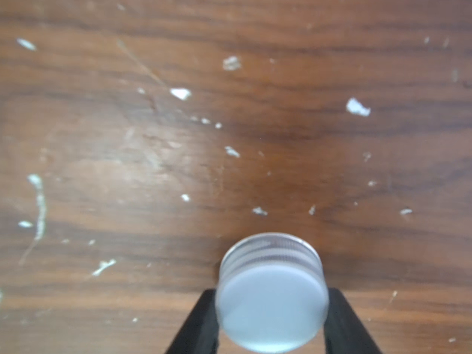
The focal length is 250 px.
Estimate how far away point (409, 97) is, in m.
0.07
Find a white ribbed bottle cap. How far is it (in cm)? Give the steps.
Position in the image: (271, 294)
Endpoints: (216, 293), (327, 293)
Size in the image = 327 − 216 = 111 px
Real size ≈ 3.7 cm
Depth = focal length × real size / size in the image = 250 × 3.7 / 111 = 8.3 cm
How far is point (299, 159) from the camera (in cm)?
8.1
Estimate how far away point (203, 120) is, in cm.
7.5
